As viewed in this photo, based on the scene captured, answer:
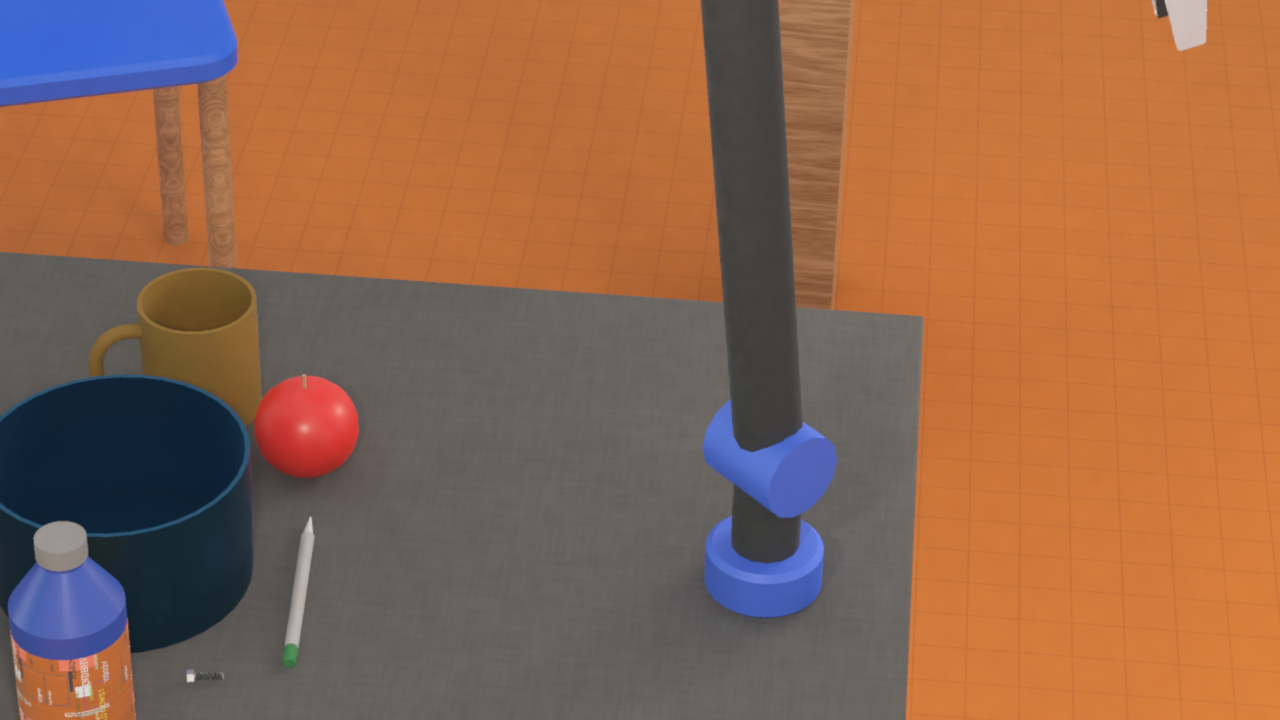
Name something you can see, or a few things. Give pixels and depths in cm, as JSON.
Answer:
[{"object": "pen", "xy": [298, 597], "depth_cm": 211.1}, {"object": "pot", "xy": [130, 483], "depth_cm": 220.1}]

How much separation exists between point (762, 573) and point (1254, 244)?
185.1cm

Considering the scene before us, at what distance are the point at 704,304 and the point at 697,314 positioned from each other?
0.046 feet

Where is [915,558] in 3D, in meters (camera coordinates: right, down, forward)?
(0.275, 0.198, 3.334)

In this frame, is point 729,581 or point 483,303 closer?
point 729,581

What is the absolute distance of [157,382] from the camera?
215.4cm

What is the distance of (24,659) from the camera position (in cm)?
193.6

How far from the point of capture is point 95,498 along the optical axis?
219.8cm

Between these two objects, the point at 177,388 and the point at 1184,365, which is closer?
the point at 177,388

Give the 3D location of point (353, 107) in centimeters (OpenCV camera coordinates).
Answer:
(-34.6, -30.5, 402.8)

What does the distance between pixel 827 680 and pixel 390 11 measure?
2.29 m

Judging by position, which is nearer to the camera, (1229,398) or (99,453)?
(99,453)

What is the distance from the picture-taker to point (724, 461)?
207.5 cm

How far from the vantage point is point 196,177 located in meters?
3.89

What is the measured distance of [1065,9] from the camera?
4.26 m

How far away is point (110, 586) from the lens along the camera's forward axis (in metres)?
1.94

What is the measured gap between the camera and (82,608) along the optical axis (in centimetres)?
191.9

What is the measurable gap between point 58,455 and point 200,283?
177 millimetres
